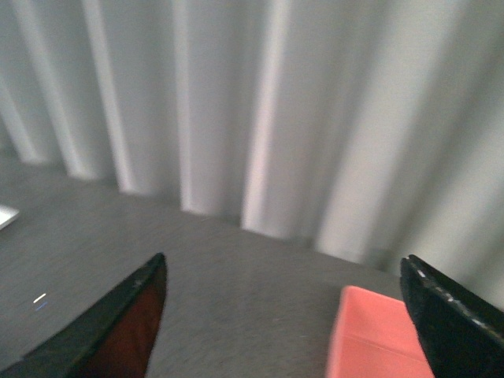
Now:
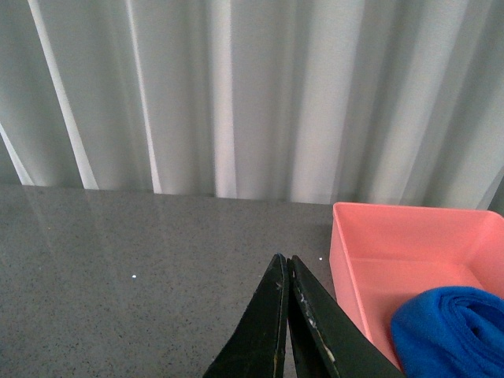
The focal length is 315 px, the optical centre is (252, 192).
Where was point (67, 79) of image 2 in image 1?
[117, 94]
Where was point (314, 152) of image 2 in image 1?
[347, 209]
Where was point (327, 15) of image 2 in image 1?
[386, 77]
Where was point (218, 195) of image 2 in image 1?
[243, 225]
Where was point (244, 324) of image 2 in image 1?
on the gripper
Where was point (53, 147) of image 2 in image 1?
[101, 147]
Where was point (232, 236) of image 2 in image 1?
[242, 279]
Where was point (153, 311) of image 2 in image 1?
hidden
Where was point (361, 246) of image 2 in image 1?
[369, 331]
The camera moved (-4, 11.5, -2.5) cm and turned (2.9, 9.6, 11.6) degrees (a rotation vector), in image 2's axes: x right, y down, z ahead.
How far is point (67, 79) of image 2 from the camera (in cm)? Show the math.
In image 1: (117, 94)
Lens distortion: small
Corrected for the turn = (117, 94) rotated by (-2.9, -9.6, -11.6) degrees = (34, 140)
Disparity in y = 140 - 79 = 61 px
Pixels from centre = 140 - 192 = -52 px
Depth = (focal length * move down - pixels from centre * move ahead) / disparity = (315 * 11.5 - (-52) * (-2.5)) / 61 = (3622.5 - 130) / 61 = 3492.5 / 61 = 57.3 cm
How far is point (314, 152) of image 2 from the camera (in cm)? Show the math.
In image 1: (347, 209)
Lens distortion: small
Corrected for the turn = (347, 209) rotated by (-2.9, -9.6, -11.6) degrees = (295, 210)
Disparity in y = 210 - 152 = 58 px
Pixels from centre = 210 - 192 = 18 px
Depth = (focal length * move down - pixels from centre * move ahead) / disparity = (315 * 11.5 - 18 * (-2.5)) / 58 = (3622.5 - (-45)) / 58 = 3667.5 / 58 = 63.2 cm
